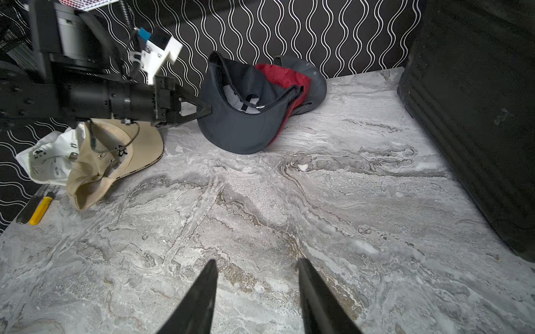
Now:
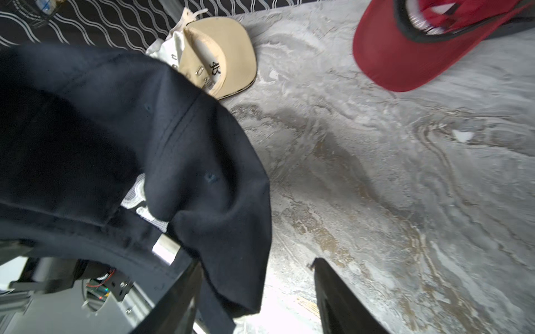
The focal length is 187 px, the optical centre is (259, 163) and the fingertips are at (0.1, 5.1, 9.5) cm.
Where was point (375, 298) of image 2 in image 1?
[278, 307]
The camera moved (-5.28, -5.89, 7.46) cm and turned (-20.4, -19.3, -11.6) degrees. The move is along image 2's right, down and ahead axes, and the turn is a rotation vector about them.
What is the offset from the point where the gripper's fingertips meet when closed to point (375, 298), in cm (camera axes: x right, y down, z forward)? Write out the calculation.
Same point in image 1: (278, 307)
Lens distortion: small
With the camera's turn undone = (278, 307) rotated by (20.4, 19.3, 11.6) degrees = (316, 233)
Parallax in y = 233 - 298 = -65 px
Pixels from centre = 233 - 163 = 70 px
Depth = (focal length * move down - pixels from centre * move ahead) / parallax = (187 * (-5.89) - 70 * 7.46) / (-65) = (-1101.43 - 522.2) / (-65) = -1623.63 / (-65) = 25.0 cm
Right of the camera ≈ 15.6 cm
Down from the camera ≈ 16.9 cm
Offset = (right, down, depth) - fingertips = (15.6, 16.9, 25.0) - (0.1, 5.1, 9.5) = (15.5, 11.8, 15.5) cm
Between the fingers? no
